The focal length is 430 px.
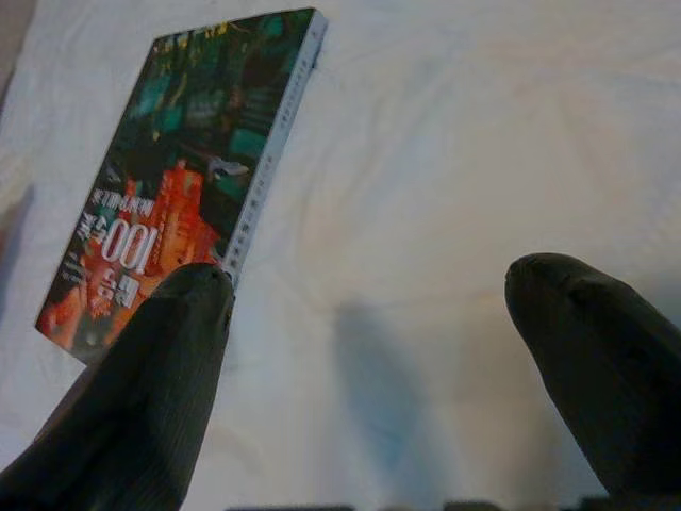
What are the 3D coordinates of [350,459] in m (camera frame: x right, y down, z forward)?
(0.003, 0.065, 0.135)

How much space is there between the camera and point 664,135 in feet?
0.370

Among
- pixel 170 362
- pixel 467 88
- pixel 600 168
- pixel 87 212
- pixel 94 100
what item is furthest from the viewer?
pixel 94 100

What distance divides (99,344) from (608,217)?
0.229 meters

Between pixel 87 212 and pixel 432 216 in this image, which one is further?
pixel 87 212

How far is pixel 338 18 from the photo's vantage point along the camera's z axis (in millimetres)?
203

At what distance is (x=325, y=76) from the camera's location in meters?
0.195

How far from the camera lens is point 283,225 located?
7.07 inches

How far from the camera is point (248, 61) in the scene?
0.718ft

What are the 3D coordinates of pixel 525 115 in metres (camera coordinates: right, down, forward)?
(0.059, -0.043, 0.136)

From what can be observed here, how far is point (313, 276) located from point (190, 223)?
7.8 centimetres

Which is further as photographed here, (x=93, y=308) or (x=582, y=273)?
(x=93, y=308)

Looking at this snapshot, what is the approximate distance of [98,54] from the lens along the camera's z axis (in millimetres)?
381

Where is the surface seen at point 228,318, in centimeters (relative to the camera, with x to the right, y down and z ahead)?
(-2.6, 1.5, 9.9)

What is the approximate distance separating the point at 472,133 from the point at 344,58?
80 mm

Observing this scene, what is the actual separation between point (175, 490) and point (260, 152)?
151mm

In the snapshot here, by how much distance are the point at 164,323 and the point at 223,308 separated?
0.94 inches

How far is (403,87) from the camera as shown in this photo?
0.167m

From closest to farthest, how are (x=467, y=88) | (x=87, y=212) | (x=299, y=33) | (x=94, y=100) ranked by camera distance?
1. (x=467, y=88)
2. (x=299, y=33)
3. (x=87, y=212)
4. (x=94, y=100)

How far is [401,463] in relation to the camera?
0.414 feet

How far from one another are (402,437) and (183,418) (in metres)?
0.078

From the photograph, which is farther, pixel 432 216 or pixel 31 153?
pixel 31 153

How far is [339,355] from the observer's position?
0.147m
